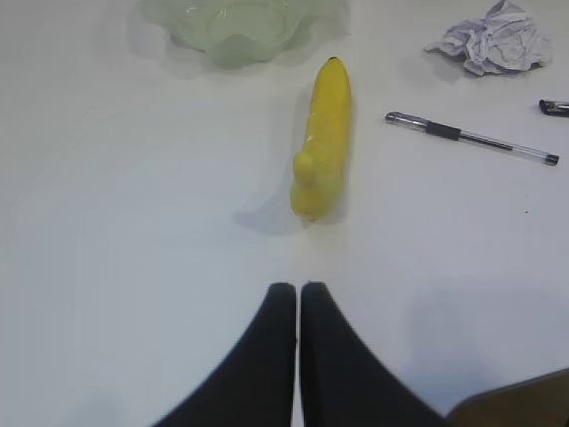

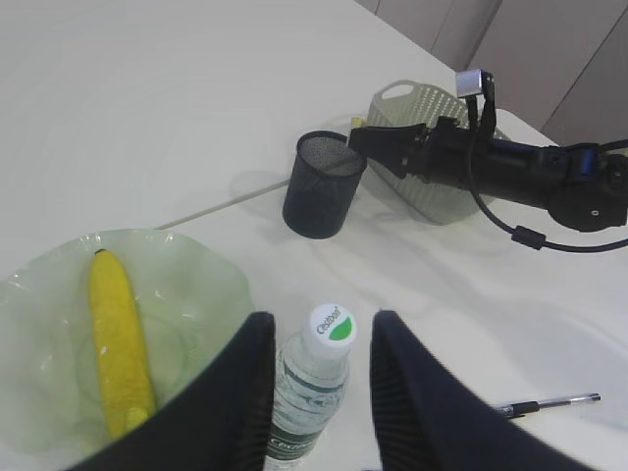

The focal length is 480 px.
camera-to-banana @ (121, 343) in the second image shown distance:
396 mm
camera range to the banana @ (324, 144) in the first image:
402 mm
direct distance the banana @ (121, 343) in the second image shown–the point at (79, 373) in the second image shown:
49 mm
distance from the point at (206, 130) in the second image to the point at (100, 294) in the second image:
336 mm
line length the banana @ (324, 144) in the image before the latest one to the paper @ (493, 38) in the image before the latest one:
203 mm
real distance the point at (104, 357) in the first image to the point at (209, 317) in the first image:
76 mm
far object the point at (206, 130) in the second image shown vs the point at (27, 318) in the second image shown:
the point at (206, 130) in the second image shown
